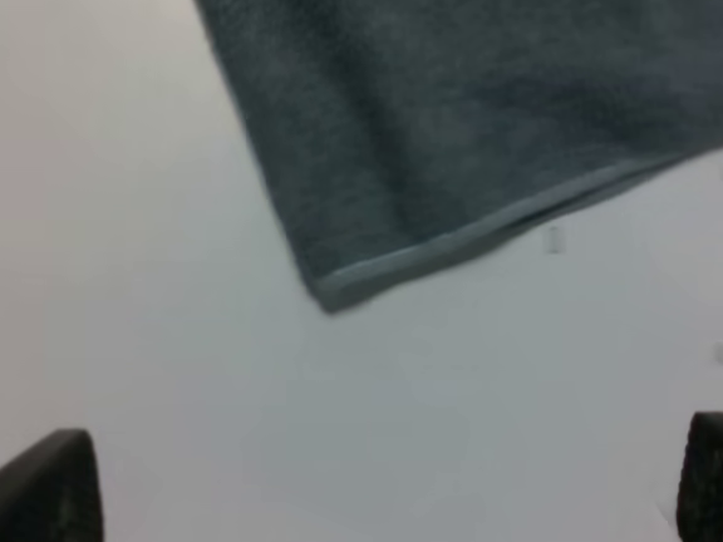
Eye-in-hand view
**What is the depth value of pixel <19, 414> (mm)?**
The camera is 250 mm from pixel <19, 414>.

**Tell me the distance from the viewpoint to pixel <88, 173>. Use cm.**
Roughly 25.8 cm from the viewpoint.

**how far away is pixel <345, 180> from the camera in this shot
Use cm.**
That's 26.4 cm.

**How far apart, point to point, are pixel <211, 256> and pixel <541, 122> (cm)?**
Estimated: 12.3 cm.

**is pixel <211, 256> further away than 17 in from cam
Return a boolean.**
False

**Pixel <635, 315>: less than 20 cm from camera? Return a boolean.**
False

